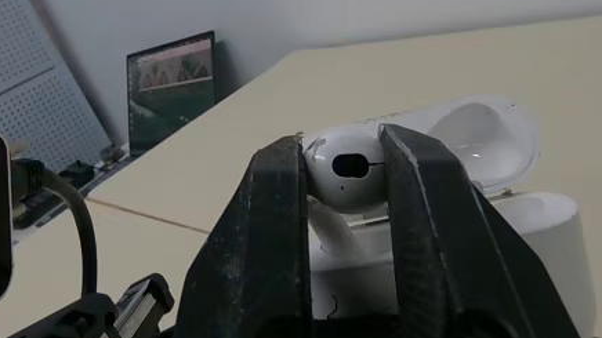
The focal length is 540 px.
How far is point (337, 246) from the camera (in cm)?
10.1
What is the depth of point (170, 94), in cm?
105.2
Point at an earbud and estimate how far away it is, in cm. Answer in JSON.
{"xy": [345, 159], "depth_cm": 9.5}
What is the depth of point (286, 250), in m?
0.065
